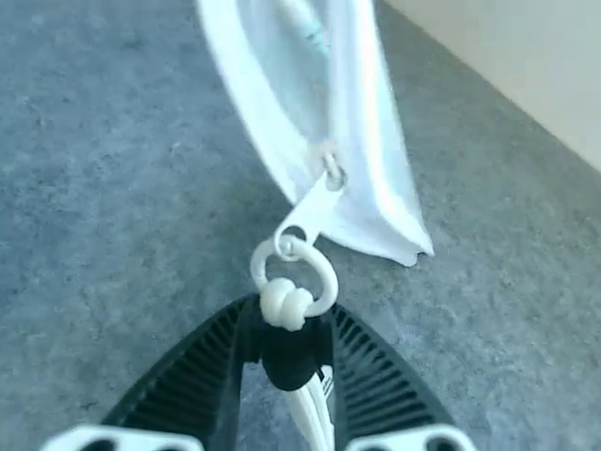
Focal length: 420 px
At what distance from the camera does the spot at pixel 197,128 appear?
31.2 centimetres
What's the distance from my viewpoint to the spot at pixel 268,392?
20.3 centimetres
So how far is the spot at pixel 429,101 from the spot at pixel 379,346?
38.6 centimetres
